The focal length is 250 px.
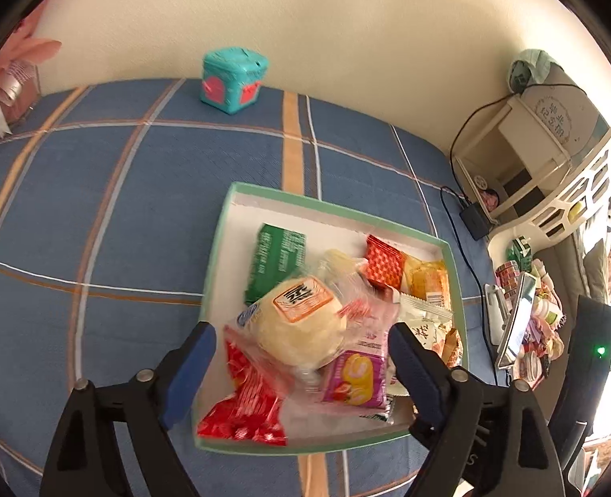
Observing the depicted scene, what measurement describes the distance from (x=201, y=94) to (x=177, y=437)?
0.425m

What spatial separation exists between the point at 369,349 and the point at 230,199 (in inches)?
6.91

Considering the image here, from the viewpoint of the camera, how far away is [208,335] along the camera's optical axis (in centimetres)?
10.0

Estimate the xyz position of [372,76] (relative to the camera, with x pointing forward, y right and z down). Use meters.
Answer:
(0.398, 0.137, -0.350)

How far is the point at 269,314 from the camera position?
0.494 ft

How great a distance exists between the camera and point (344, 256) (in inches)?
8.88

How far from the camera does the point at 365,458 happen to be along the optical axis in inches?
6.70

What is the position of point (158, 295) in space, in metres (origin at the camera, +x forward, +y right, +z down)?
(0.181, -0.126, 0.039)

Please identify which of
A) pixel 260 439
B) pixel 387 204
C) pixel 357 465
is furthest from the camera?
pixel 387 204

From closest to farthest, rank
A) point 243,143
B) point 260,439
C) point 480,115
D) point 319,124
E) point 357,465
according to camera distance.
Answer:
point 260,439, point 357,465, point 243,143, point 319,124, point 480,115

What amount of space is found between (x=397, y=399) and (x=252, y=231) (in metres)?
0.231

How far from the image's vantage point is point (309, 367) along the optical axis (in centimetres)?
14.4

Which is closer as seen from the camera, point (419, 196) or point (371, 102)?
point (419, 196)

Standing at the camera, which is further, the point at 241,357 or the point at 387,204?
the point at 387,204

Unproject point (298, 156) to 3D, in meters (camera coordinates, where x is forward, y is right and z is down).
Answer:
(0.307, -0.009, -0.121)

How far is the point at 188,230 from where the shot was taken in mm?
216

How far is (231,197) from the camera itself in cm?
22.2

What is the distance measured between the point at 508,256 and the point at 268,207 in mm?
582

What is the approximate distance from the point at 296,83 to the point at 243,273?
15.60 inches

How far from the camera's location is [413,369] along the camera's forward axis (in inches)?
3.20

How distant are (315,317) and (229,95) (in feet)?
1.024

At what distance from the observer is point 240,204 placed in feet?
0.800

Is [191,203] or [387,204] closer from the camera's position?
[191,203]
